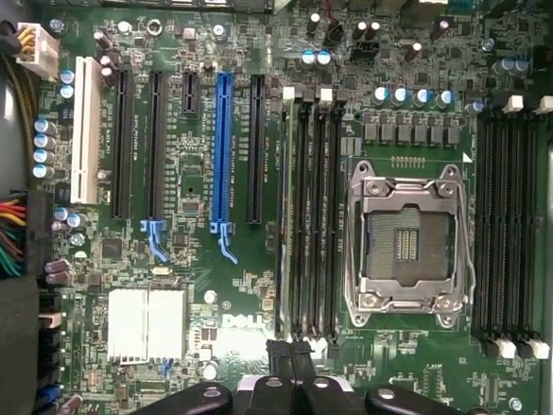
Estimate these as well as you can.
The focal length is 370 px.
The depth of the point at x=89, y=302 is 23 centimetres.
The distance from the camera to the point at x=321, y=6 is 23 centimetres.
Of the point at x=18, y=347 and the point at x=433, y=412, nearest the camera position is the point at x=433, y=412.
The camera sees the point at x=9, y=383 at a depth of 18 centimetres.
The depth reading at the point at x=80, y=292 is 23 centimetres.
